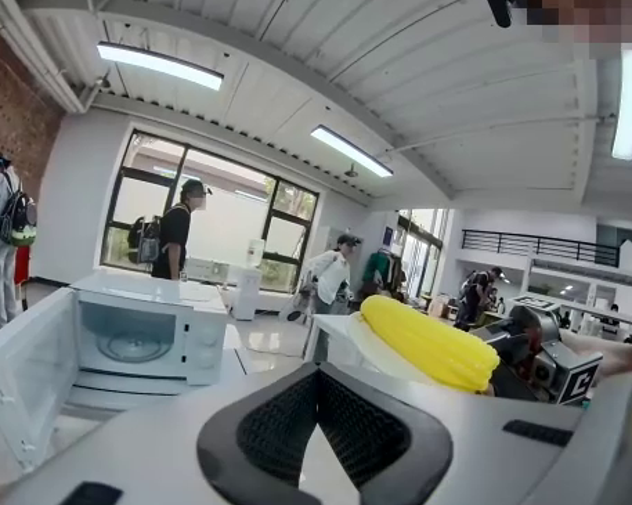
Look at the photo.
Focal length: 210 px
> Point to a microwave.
x=136, y=341
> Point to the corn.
x=428, y=341
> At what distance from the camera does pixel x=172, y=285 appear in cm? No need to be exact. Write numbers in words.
Sixty-four centimetres
